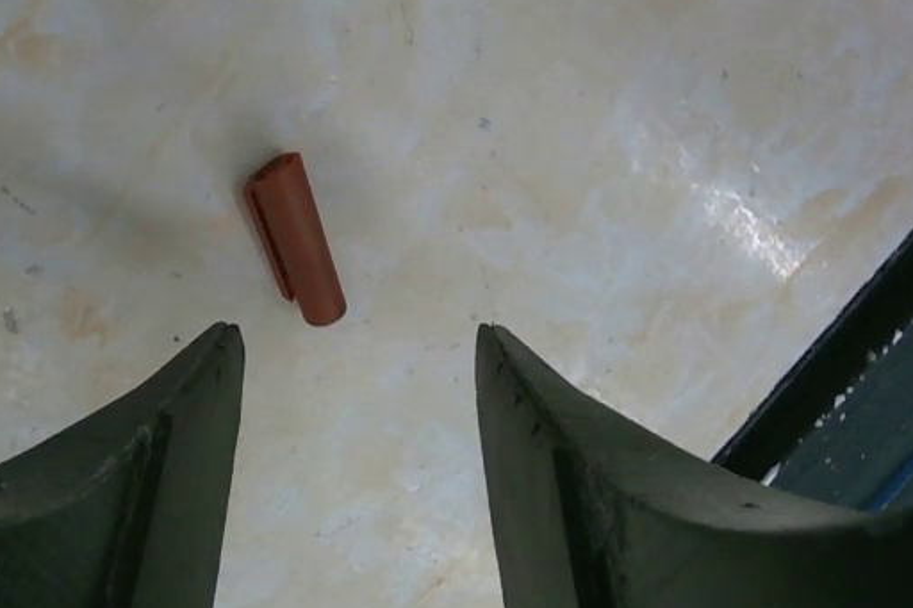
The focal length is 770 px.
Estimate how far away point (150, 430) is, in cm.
9.3
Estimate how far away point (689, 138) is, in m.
0.207
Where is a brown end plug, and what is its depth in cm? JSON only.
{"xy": [280, 197], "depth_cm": 16.8}
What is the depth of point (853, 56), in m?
0.214
